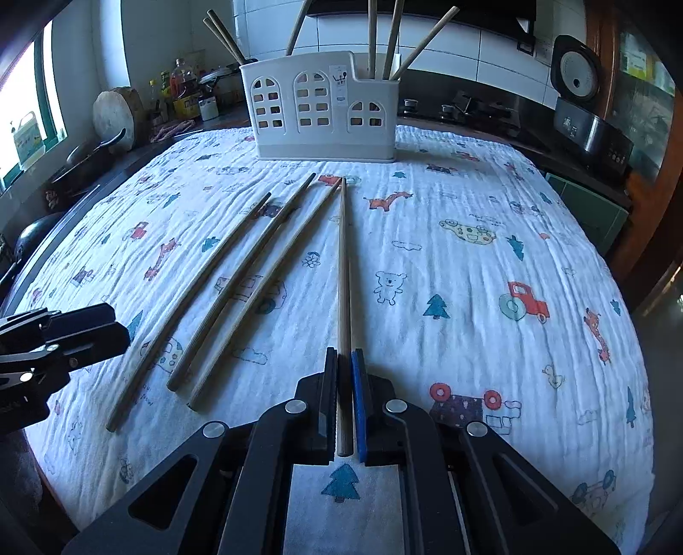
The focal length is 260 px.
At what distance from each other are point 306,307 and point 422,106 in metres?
0.812

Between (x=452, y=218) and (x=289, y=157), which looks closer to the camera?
(x=452, y=218)

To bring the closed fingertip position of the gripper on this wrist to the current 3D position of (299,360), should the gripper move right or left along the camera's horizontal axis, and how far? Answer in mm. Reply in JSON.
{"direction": "left", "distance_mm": 23}

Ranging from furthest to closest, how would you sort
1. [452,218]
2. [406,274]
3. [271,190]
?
[271,190] > [452,218] > [406,274]

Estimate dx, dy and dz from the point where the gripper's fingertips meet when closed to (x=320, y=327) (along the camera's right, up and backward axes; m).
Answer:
(-0.012, 0.016, -0.018)

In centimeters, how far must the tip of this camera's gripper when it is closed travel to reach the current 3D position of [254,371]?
4.7

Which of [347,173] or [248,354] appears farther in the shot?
[347,173]

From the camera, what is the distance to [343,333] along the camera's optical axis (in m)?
0.137

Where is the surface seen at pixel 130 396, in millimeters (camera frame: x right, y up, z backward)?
(-130, -65, -114)

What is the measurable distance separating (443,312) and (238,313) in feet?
0.410

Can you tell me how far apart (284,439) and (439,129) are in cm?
54.1

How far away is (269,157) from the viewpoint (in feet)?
1.043

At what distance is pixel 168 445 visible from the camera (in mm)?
99

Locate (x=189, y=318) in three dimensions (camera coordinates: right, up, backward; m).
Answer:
(-0.099, -0.018, -0.152)

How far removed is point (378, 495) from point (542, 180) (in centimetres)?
45.2

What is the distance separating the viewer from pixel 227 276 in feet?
0.574

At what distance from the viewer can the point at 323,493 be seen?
90 mm

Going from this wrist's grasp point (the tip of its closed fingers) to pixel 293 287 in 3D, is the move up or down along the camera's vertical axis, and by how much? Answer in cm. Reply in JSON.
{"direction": "up", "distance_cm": 3.8}

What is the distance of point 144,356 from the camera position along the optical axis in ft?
0.424

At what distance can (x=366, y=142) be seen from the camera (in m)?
0.278

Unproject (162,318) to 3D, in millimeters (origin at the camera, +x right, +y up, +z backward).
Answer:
(-124, -19, -153)

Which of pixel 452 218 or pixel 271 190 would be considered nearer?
pixel 452 218

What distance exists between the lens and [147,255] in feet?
0.658

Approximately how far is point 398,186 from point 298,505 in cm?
27.0

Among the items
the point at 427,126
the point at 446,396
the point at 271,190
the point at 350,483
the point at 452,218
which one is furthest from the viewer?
the point at 427,126

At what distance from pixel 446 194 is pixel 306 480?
0.873ft

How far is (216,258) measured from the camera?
184 millimetres
